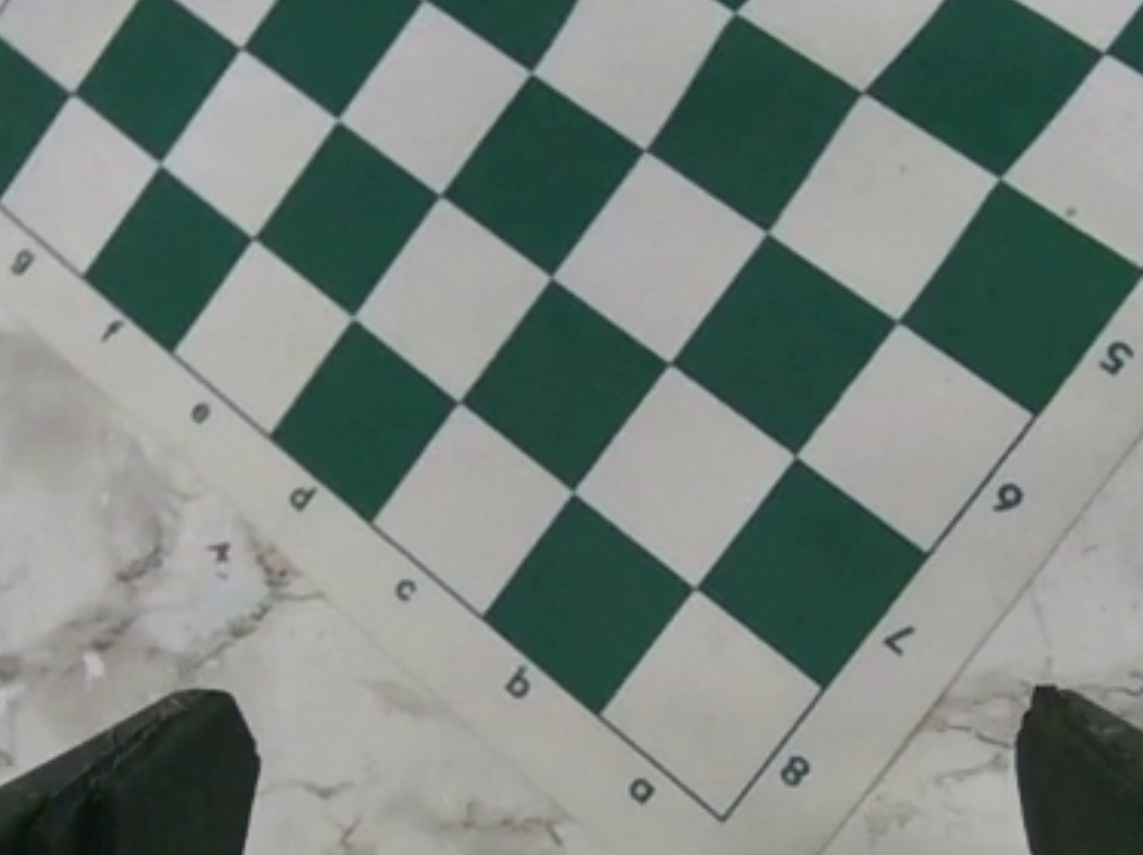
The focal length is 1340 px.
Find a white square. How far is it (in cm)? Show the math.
Location: (908, 445)
Edge pixels: (864, 503), (963, 370)
Span in the image = √((963 - 864)² + (503 - 370)²) = 166 px
Real span ≈ 3.6 cm
Distance = focal length · real span / span in the image = 1340 · 3.6 / 166 = 29.1 cm
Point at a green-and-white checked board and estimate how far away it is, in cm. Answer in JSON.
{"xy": [645, 191], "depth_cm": 31.3}
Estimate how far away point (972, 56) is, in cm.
29.5
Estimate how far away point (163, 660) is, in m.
0.337
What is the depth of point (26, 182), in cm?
36.1
